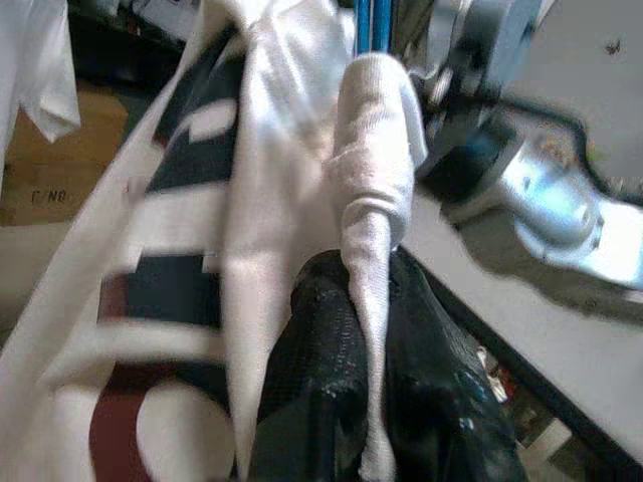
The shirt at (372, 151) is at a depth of 7.6cm.
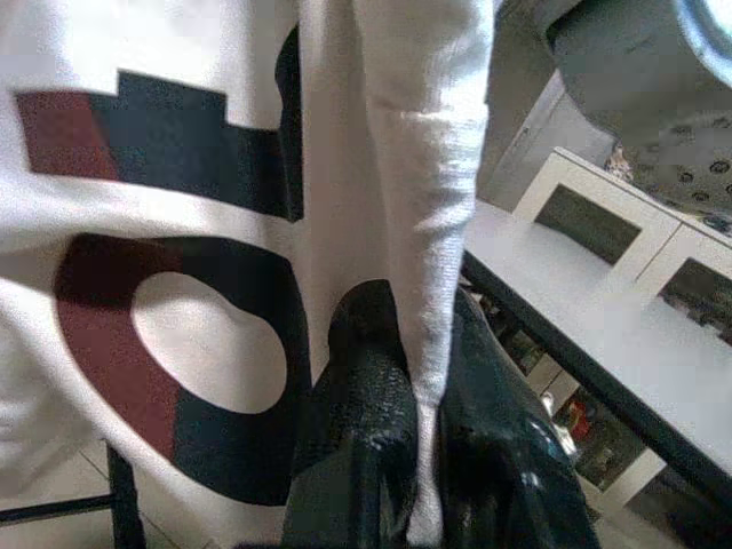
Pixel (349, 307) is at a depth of 7.2cm.
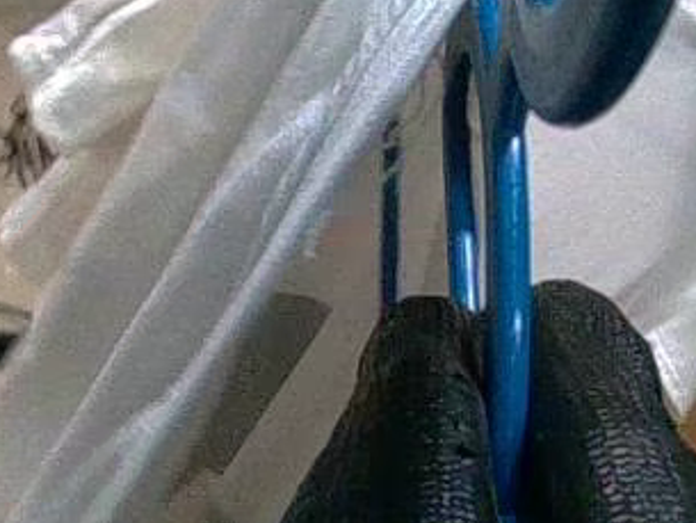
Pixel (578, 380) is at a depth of 7.2cm.
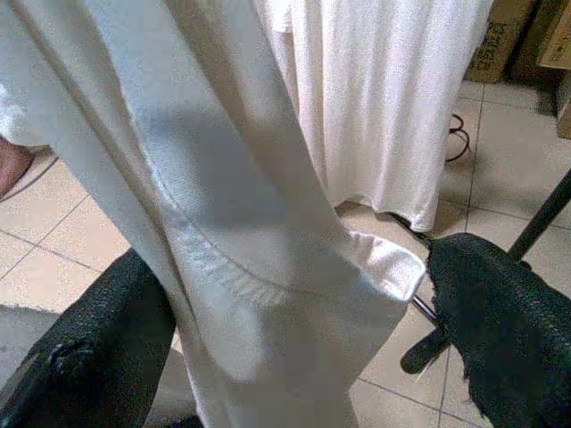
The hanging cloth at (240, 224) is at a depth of 7.8cm.
